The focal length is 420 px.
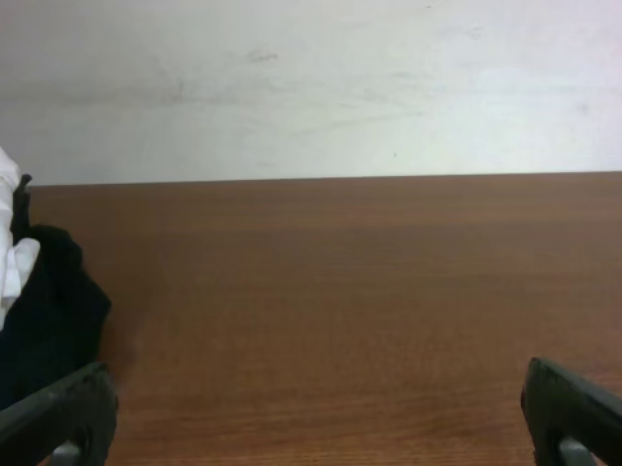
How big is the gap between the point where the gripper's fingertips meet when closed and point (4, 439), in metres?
0.057

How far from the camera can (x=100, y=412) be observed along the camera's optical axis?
0.091 metres

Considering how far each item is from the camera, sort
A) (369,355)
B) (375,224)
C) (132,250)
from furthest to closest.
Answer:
(375,224)
(132,250)
(369,355)

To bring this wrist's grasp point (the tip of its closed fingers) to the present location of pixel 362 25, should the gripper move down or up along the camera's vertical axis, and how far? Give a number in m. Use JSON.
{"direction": "up", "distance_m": 0.298}

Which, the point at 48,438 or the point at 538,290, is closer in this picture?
the point at 48,438

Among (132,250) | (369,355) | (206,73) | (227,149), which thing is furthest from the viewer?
(227,149)

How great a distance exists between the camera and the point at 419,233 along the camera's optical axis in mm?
488

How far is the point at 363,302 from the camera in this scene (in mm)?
383

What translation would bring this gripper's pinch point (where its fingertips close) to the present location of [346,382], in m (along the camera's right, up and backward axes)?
(0.024, -0.075, -0.210)

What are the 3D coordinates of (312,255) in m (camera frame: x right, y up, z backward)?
(0.002, -0.024, -0.452)

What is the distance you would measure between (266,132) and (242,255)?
21.9 centimetres

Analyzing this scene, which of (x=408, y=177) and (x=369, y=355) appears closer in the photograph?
(x=369, y=355)

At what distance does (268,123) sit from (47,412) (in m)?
0.550

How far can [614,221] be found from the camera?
1.649ft

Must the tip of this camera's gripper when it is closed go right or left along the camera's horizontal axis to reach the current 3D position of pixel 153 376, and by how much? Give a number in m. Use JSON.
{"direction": "left", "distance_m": 0.119}

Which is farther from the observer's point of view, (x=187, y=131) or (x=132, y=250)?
(x=187, y=131)

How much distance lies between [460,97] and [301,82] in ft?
0.728

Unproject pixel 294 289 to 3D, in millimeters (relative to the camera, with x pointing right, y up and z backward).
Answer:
(-15, -54, -403)

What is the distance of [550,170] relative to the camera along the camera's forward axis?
0.636m

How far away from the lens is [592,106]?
58.8 cm

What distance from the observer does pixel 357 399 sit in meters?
0.292

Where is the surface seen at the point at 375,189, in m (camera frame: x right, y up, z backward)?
(0.091, 0.061, -0.594)

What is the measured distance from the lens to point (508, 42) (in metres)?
0.543

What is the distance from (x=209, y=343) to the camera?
342 mm

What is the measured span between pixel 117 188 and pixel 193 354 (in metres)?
0.376

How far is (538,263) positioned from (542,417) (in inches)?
15.42

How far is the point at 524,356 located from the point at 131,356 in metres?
0.306
